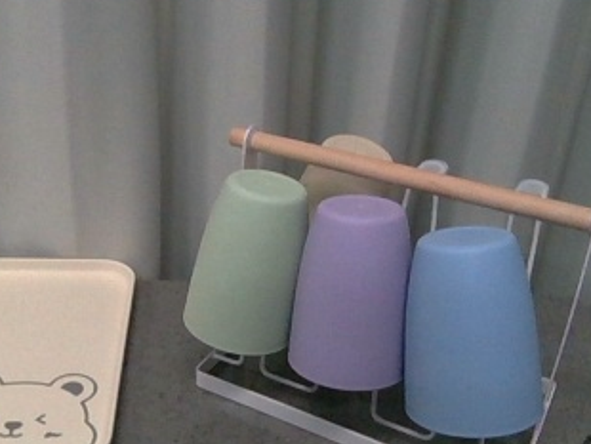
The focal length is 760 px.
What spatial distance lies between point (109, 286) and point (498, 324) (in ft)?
1.187

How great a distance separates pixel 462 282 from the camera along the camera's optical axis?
1.394 ft

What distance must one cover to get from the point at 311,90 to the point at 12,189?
0.279 metres

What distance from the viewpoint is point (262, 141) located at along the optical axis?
0.532 meters

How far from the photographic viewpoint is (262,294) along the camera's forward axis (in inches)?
18.98

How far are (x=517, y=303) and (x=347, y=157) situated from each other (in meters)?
0.150

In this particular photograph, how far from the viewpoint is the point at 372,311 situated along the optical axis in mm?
453

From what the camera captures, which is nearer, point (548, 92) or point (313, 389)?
point (313, 389)

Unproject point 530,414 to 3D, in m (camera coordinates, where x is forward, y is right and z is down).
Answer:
(0.440, 0.131, 0.109)

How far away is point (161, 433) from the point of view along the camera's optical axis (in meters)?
0.500

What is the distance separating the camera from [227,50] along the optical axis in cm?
62.1

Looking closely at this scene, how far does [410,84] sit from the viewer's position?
65.6 cm

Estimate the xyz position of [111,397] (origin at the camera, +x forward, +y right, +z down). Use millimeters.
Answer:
(522, -131, 125)

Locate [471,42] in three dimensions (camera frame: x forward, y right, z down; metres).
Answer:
(0.668, 0.143, -0.147)

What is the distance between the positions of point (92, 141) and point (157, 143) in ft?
0.188

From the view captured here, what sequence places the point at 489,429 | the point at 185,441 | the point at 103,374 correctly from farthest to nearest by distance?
the point at 103,374, the point at 185,441, the point at 489,429

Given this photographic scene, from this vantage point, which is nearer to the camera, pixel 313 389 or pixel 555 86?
pixel 313 389

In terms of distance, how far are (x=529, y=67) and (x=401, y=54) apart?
0.102 m

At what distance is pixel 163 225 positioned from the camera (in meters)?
0.699

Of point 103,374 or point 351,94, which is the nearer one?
point 103,374

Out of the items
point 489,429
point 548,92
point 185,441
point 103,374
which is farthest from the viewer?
point 548,92

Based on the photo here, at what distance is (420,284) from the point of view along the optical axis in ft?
1.443

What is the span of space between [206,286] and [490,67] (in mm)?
319
